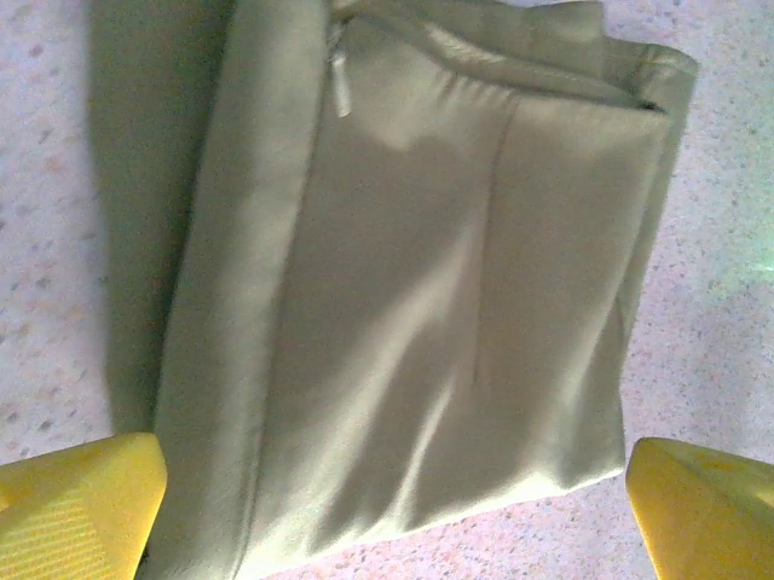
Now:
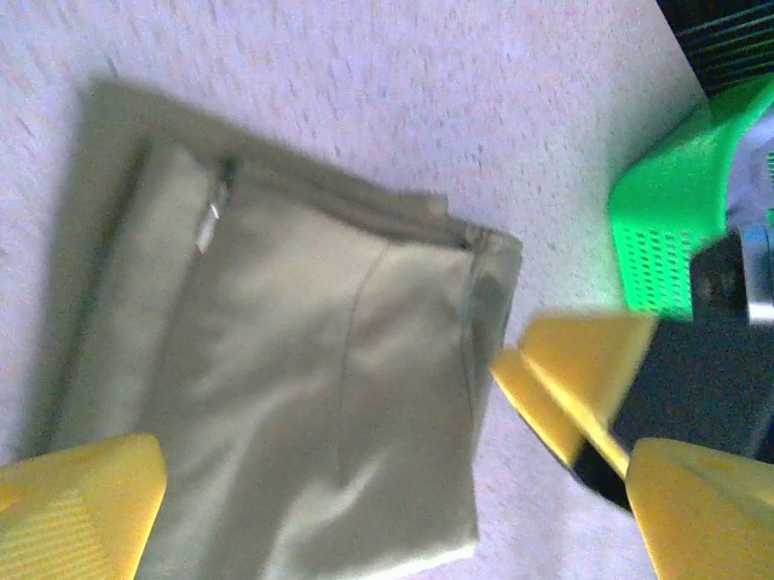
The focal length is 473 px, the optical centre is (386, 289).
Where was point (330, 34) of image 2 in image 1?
out of view
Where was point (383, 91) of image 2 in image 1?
out of view
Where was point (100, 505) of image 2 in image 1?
on the gripper
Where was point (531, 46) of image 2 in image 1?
out of view
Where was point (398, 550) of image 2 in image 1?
[536, 476]
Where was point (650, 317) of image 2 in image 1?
out of view
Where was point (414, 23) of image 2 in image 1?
out of view
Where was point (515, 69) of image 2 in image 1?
out of view
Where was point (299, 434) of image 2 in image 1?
[434, 344]
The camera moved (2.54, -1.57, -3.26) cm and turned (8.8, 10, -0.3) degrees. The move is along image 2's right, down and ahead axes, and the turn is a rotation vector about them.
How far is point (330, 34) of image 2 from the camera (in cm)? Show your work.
Match in image 1: out of view, so can't triangulate
Depth by eye ≈ 22.1 cm
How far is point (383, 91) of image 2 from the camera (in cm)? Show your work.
Match in image 1: out of view, so can't triangulate
Depth by eye ≈ 24.4 cm
